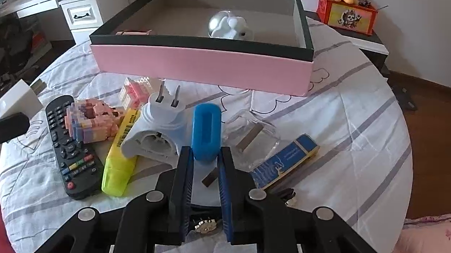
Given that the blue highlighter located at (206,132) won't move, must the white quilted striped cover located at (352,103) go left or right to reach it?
left

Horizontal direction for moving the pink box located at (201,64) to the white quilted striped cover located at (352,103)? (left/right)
right

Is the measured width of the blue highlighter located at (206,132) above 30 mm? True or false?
False

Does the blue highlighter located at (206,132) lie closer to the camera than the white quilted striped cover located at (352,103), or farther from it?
closer

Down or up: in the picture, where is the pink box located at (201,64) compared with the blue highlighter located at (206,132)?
up

